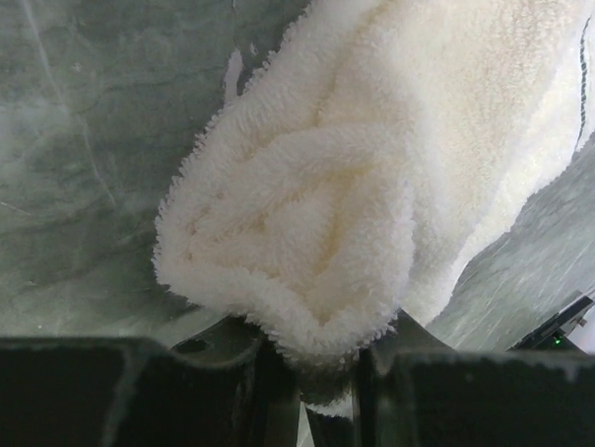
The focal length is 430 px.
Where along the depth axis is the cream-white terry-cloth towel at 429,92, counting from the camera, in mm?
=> 110
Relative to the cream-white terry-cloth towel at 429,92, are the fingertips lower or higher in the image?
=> lower
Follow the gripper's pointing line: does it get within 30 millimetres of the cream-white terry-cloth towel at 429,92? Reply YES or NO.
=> NO
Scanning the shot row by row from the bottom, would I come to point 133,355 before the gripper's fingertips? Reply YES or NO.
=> YES
